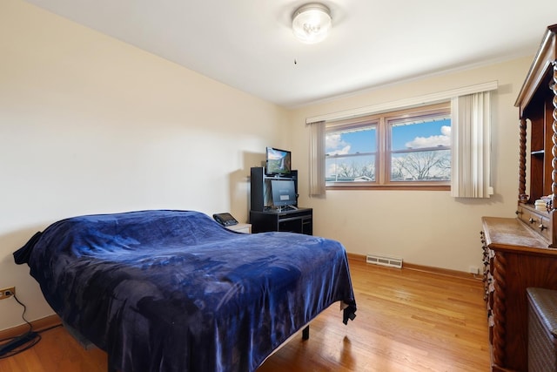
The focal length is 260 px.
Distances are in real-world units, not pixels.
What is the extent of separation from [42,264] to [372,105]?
4.01m

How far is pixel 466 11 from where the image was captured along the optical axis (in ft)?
6.79

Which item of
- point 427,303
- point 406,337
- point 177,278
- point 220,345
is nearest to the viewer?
point 220,345

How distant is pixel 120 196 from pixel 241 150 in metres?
1.79

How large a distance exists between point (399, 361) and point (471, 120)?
276cm

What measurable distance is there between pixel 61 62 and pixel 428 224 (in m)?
4.29

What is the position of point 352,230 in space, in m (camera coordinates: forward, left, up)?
(3.98, -1.16, -0.69)

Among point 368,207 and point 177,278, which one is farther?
point 368,207

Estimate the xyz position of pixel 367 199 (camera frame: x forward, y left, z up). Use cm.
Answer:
(385, -134, -20)

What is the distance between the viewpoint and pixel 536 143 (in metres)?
2.27

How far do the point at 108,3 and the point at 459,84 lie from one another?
3.72 metres

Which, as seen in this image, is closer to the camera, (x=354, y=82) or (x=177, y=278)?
(x=177, y=278)

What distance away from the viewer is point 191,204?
319 cm

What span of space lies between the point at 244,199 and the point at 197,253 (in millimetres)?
2234

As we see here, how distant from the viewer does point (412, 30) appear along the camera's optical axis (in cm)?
233

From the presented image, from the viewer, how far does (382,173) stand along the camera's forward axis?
148 inches

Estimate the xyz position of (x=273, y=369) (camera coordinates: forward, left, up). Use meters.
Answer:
(1.57, 0.03, -1.13)

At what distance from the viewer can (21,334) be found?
6.43ft

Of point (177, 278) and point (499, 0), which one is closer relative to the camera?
point (177, 278)

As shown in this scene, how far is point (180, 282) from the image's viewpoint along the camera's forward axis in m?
1.18

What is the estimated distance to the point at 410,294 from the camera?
266 centimetres

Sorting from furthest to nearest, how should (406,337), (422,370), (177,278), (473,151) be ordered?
(473,151)
(406,337)
(422,370)
(177,278)

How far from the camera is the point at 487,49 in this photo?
2.64 m
